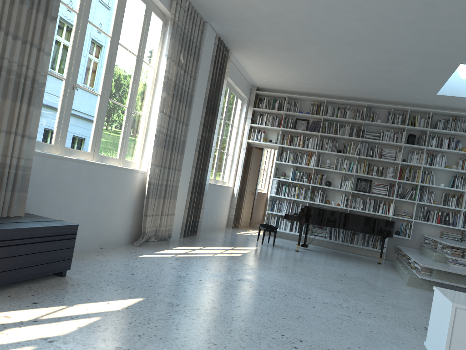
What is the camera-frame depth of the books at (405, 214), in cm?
818.4
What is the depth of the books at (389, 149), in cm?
839.9
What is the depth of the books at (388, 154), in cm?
839.5
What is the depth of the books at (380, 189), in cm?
839.1
